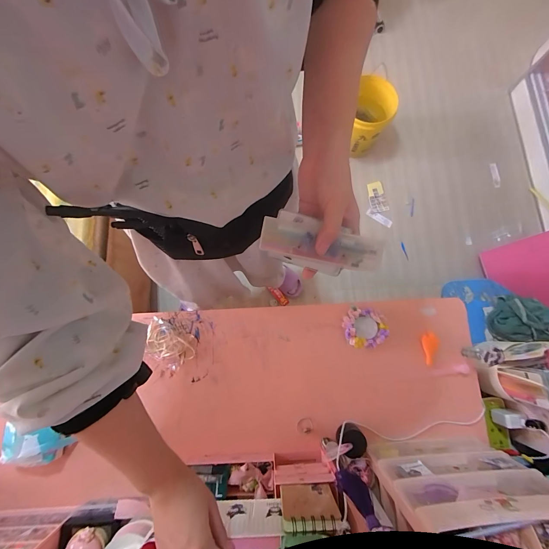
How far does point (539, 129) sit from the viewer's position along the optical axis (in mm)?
1406

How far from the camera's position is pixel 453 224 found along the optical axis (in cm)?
144.1

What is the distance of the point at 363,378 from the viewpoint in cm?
58.6

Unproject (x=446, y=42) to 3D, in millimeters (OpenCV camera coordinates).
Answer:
(1062, -1430, 1693)

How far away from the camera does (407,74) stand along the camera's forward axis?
1.599 m

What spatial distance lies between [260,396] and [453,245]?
1.331 metres

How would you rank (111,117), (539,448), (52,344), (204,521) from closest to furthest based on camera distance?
1. (111,117)
2. (52,344)
3. (204,521)
4. (539,448)

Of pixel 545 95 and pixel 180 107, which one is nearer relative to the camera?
pixel 180 107

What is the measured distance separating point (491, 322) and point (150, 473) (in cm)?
77.4

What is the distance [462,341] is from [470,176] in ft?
4.207

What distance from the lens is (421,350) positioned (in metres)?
0.582

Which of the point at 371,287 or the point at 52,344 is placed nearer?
the point at 52,344

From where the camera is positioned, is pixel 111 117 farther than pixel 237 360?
No

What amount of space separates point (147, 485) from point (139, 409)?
8.4 cm

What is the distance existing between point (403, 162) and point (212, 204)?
4.887ft

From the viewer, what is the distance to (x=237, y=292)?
33.29 inches

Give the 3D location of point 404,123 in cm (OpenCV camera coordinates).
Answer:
(74.0, -85.4, 155.7)

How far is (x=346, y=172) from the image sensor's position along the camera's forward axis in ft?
0.973

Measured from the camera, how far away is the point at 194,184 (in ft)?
1.054

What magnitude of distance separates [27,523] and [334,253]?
2.391ft

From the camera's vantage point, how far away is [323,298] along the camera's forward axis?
1.315 m

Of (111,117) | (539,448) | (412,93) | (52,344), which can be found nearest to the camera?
(111,117)

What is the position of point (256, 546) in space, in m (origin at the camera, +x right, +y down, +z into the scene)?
(-0.022, 0.339, 0.340)
